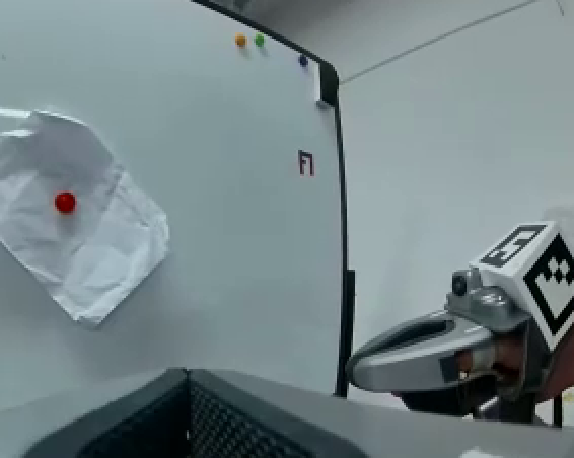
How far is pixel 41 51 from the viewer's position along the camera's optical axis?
1.087 feet

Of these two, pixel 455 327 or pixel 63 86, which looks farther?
pixel 63 86

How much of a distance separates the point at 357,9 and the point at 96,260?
1.99m

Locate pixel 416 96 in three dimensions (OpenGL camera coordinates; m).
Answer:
(0.647, 0.621, -1.444)

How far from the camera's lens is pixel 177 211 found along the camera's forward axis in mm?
489

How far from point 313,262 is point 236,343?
26.4 cm

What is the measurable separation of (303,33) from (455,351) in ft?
7.15

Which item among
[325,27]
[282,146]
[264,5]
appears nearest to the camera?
[282,146]

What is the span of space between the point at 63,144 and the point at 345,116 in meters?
1.56

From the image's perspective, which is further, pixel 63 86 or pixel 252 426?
pixel 63 86

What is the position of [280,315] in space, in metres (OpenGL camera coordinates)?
(-0.008, -0.180, -0.642)

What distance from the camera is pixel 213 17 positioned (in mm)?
583

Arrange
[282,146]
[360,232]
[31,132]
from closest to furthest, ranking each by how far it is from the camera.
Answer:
1. [31,132]
2. [282,146]
3. [360,232]

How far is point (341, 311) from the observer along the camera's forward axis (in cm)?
79.2

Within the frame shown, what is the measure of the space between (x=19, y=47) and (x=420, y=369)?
0.63 m

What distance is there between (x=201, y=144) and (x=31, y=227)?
32.8 cm

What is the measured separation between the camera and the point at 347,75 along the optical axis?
5.528ft

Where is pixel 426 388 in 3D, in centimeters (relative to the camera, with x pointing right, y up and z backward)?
(10.5, -11.1, -21.1)

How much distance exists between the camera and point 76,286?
353 millimetres

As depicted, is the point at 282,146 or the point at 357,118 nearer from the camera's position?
the point at 282,146

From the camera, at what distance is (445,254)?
1319 millimetres

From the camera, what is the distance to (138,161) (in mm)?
445

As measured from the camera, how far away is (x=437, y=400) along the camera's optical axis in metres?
0.24
